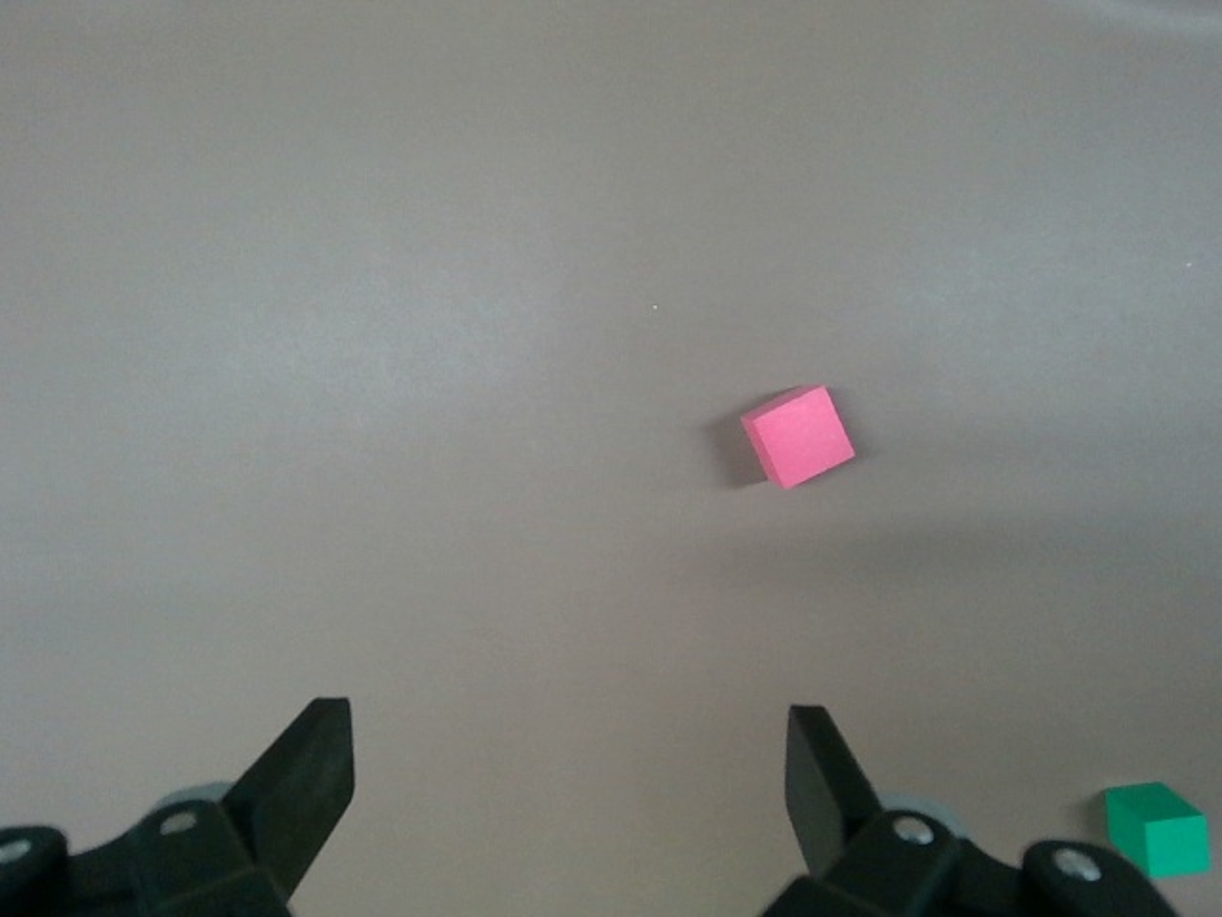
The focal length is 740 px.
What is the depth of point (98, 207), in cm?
59.8
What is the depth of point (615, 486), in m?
0.620
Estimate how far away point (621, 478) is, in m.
0.619
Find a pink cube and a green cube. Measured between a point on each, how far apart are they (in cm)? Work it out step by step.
Pink cube: at (795, 430), depth ≈ 55.4 cm
Green cube: at (1156, 830), depth ≈ 59.4 cm
Gap in the image plane ≈ 44.0 cm
Depth gap = 59.4 - 55.4 = 4.0 cm
Total distance = √(gap in the image plane² + depth gap²) = √(44.0² + 4.0²) = 44.2 cm
